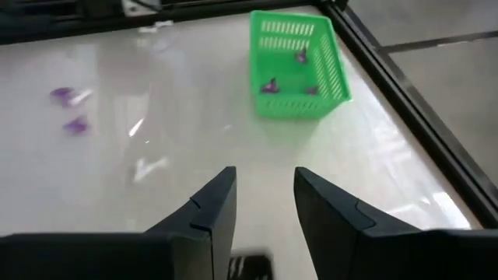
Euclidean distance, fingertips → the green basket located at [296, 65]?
30 centimetres.
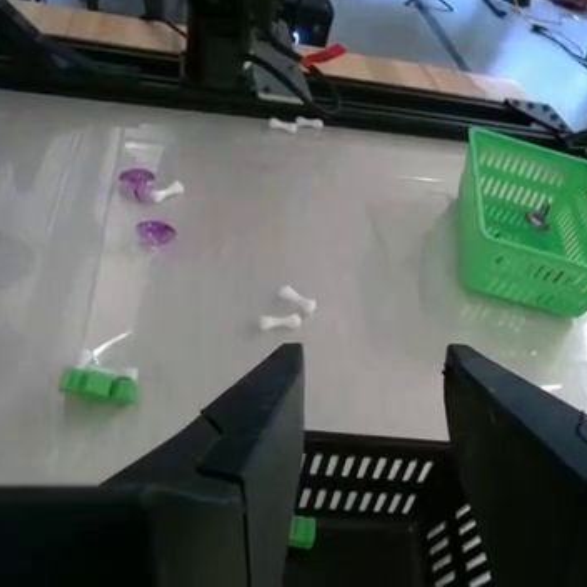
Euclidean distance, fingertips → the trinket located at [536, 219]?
40 centimetres.
